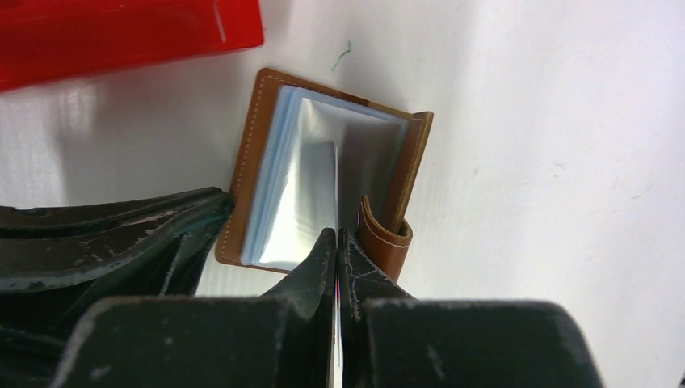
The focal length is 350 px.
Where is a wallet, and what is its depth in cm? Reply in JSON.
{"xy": [331, 149], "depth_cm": 17.9}
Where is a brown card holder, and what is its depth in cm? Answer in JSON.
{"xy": [376, 238], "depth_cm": 12.8}
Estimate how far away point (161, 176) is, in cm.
17.0
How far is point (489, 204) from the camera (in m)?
0.222
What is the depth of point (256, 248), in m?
0.188
